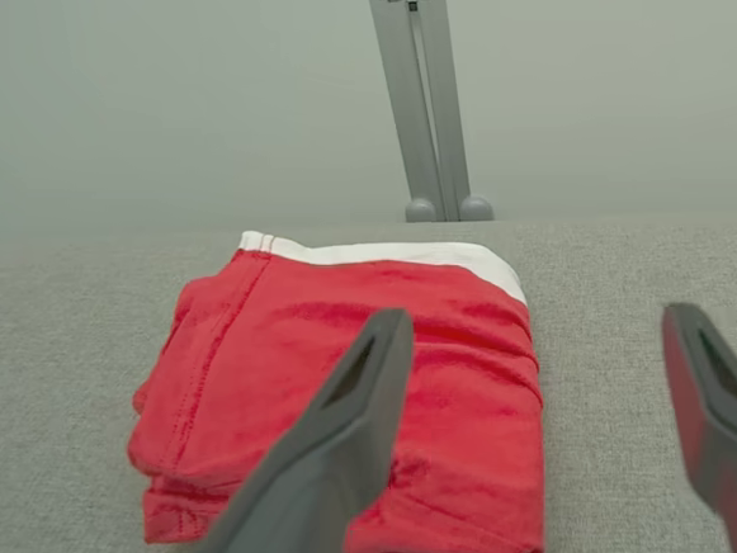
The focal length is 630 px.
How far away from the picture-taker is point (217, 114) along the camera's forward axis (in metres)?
0.788

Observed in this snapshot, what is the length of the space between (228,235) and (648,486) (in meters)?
0.367

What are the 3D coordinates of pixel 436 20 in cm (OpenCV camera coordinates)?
(7.1, -26.6, 64.9)

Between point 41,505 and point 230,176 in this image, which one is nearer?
point 41,505

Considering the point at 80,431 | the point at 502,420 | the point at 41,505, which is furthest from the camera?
the point at 80,431

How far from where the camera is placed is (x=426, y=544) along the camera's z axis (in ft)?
0.654

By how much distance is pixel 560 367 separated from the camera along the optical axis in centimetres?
29.6

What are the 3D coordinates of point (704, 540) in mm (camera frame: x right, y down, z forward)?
(121, 98, 208)

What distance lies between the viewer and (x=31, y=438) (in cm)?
33.9

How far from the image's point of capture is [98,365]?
0.378 metres

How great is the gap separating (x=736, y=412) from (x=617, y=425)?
0.657ft

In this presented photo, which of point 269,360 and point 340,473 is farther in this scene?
point 269,360

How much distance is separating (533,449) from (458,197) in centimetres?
55.7

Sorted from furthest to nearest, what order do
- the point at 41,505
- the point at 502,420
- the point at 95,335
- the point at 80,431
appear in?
the point at 95,335
the point at 80,431
the point at 41,505
the point at 502,420

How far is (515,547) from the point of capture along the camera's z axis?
0.196m

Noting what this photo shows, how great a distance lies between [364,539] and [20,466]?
0.637ft

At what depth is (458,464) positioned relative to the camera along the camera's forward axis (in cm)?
21.2

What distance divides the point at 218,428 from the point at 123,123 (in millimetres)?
676

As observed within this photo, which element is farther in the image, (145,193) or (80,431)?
(145,193)

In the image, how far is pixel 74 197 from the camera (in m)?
0.922

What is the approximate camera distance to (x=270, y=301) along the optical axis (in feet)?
0.972

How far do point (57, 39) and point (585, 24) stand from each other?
59.4 cm

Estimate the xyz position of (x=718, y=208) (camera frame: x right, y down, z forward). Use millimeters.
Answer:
(405, -80, 664)
